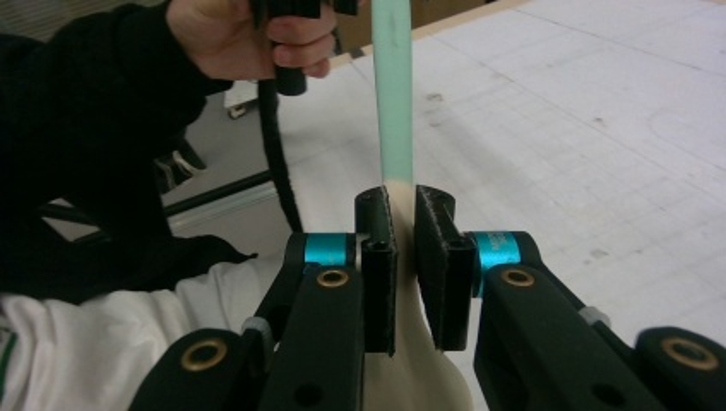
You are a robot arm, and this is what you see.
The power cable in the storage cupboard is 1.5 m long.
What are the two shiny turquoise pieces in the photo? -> They are metallic bands or cylinders on the gripper's two black fingers.
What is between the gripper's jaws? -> A spatula with a green handle
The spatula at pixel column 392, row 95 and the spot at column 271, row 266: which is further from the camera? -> The spot at column 271, row 266.
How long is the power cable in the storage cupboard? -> 1.5 m
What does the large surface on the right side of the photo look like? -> It is a flat white tabletop with faint lines and some smudges on it.
